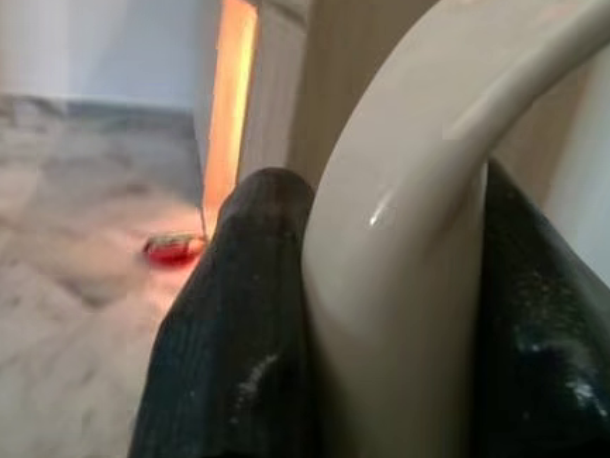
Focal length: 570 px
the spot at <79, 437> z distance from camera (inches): 39.1
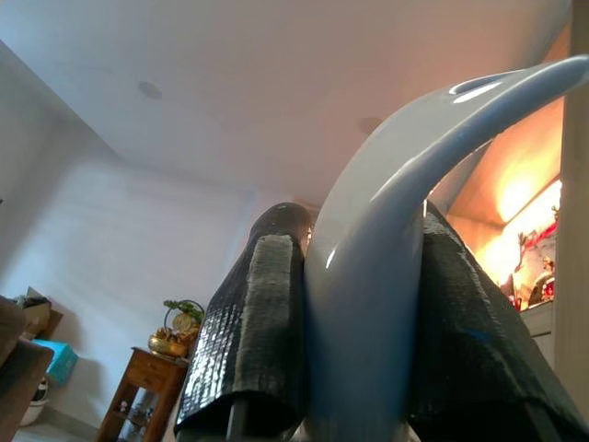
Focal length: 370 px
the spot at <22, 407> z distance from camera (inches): 33.6
